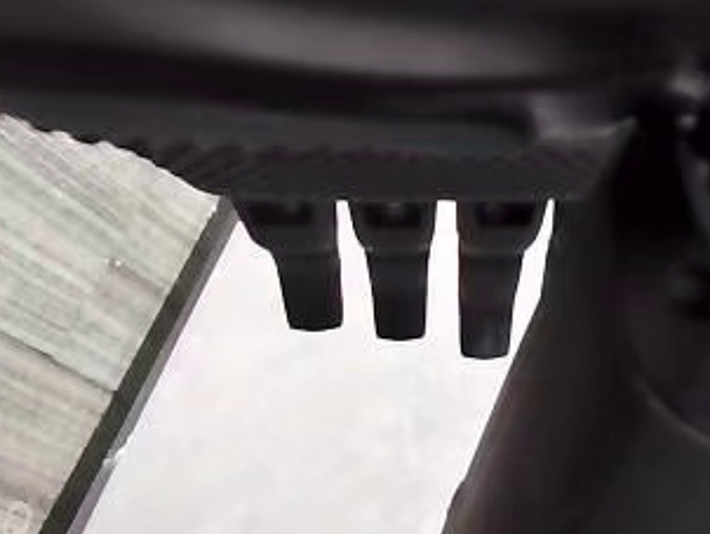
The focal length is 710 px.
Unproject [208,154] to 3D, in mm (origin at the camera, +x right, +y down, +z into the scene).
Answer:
(-14, -11, 76)

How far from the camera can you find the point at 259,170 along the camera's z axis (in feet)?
0.266

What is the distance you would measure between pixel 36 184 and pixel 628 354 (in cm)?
78.1

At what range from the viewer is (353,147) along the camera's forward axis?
70mm

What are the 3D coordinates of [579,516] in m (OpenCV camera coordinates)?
(0.024, 0.026, 0.071)

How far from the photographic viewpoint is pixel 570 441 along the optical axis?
7.2 cm

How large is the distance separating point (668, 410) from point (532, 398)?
0.019m

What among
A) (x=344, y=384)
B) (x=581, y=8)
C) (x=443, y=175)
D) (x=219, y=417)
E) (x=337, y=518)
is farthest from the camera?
(x=219, y=417)

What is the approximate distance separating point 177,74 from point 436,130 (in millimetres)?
21

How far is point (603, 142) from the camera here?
64mm

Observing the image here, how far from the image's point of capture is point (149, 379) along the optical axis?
29.72 inches

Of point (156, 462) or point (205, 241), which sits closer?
point (156, 462)

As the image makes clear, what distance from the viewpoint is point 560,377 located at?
2.90 inches

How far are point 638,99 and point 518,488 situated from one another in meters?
0.044

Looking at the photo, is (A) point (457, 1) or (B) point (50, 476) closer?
(A) point (457, 1)

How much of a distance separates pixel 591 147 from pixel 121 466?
27.68 inches

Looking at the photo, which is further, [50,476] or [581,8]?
[50,476]

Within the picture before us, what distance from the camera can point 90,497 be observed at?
2.229ft

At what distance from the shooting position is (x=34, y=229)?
75.3cm

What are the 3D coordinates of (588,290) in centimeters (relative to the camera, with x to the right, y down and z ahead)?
(2.4, 0.2, 7.0)

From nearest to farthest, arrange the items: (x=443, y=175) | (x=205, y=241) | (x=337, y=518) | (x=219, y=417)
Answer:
(x=443, y=175), (x=337, y=518), (x=219, y=417), (x=205, y=241)

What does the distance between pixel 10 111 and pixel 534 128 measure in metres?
0.048

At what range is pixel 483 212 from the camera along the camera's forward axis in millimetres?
121
